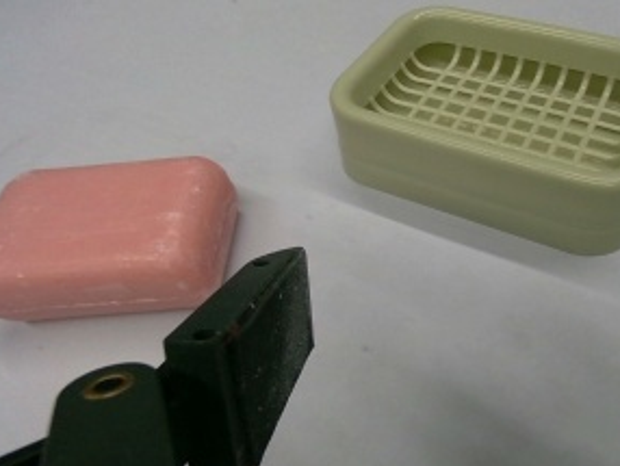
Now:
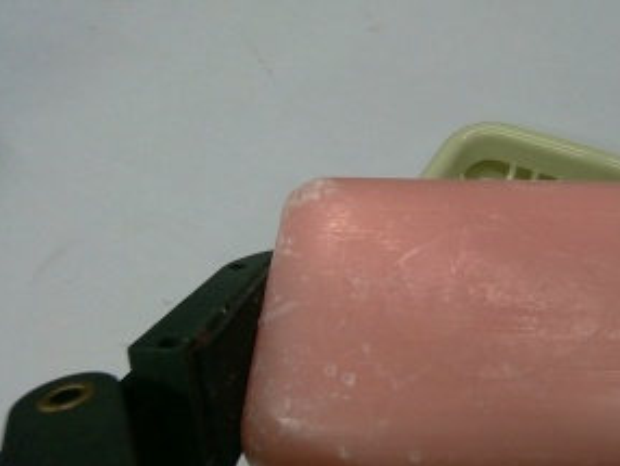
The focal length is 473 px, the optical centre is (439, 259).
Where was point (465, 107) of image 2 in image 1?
hidden
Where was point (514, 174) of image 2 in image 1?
[459, 55]
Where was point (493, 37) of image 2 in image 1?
out of view
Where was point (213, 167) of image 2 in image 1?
[180, 74]
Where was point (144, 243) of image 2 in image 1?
[111, 133]
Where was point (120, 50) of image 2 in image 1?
out of view
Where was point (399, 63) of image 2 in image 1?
out of view
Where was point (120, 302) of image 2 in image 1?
hidden
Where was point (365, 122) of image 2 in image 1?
[327, 36]
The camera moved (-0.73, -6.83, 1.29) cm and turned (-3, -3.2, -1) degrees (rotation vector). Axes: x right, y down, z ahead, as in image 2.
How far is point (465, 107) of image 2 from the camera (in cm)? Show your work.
In image 1: hidden, so can't triangulate
Depth by eye: about 24.6 cm
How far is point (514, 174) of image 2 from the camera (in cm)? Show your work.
In image 1: (459, 55)
Lens distortion: small
Without the rotation = (459, 55) rotated by (3, 3.2, 1) degrees = (490, 25)
Parallax in y = 25 - 174 = -149 px
Pixels from centre = 25 - 259 = -234 px
Depth = (focal length * move down - pixels from centre * move ahead) / parallax = (473 * (-6.83) - (-234) * 1.29) / (-149) = (-3230.59 - (-301.86)) / (-149) = -2928.73 / (-149) = 19.7 cm
